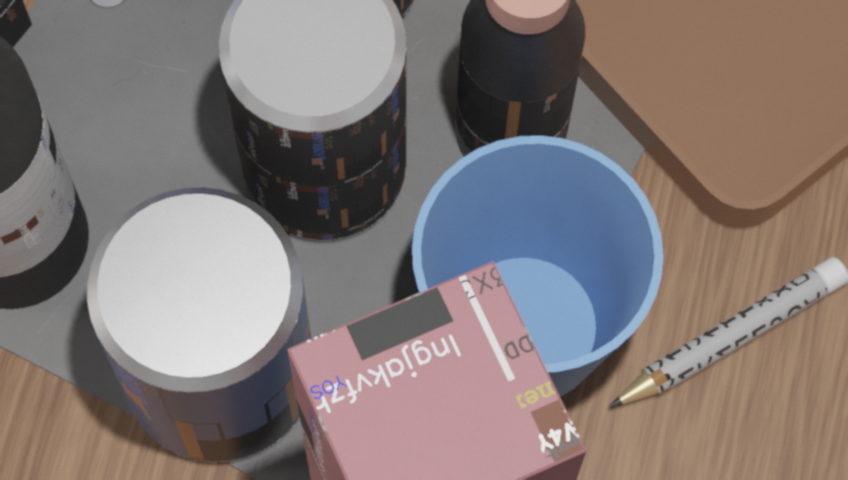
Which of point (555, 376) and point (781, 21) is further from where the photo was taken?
point (781, 21)

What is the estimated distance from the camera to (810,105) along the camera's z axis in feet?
2.852

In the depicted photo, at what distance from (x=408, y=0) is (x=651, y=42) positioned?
4.00 inches

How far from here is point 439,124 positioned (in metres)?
0.869

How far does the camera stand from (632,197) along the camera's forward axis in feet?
2.504

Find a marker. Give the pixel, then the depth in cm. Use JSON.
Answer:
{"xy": [736, 331], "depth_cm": 83.0}

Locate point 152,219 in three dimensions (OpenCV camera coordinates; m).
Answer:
(-0.094, -0.007, 0.737)

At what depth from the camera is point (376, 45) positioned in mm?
746

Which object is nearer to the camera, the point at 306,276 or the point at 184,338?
the point at 184,338

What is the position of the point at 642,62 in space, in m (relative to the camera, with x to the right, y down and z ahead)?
(0.090, -0.073, 0.875)

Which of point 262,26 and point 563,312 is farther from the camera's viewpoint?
point 563,312

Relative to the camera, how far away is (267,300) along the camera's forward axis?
0.727 meters

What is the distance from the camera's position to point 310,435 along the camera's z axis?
0.689 meters

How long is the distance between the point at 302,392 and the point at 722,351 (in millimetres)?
241

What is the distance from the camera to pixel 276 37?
2.451 ft

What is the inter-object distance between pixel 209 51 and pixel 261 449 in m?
0.172

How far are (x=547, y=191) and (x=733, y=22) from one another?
13.8cm

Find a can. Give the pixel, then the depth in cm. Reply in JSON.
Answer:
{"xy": [318, 109], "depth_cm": 73.8}

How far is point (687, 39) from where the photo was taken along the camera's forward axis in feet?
2.883
